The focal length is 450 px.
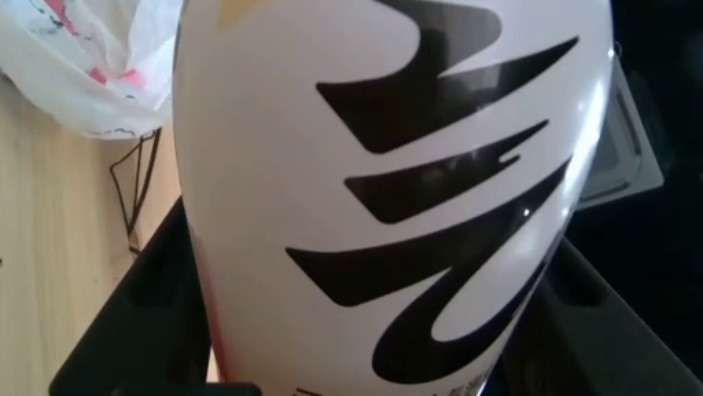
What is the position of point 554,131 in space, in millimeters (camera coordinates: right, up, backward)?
(28, 9, -64)

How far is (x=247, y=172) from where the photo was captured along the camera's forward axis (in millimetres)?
61

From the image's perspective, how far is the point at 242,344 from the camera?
0.077m

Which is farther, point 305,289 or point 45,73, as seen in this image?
point 45,73

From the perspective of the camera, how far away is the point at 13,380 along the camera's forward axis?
20.3cm

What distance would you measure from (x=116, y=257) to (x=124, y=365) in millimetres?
385

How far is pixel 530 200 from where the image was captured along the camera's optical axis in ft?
0.221

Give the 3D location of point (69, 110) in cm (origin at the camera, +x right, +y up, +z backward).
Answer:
(-16.8, 5.2, -25.2)

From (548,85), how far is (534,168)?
11mm

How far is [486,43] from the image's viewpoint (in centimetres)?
5.6

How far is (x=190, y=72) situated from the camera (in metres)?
0.061

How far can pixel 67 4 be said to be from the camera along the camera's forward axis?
1.113 feet

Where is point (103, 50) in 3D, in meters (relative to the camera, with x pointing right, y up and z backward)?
(-0.213, 0.127, -0.364)

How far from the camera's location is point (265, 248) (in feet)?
0.214

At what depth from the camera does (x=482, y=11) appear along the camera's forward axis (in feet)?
0.181

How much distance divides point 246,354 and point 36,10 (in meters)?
0.211

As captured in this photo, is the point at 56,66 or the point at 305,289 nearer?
the point at 305,289

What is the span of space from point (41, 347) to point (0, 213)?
0.256 feet

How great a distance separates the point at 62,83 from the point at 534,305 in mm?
257

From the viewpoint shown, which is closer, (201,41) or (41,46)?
(201,41)

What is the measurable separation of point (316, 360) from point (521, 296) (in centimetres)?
3.6
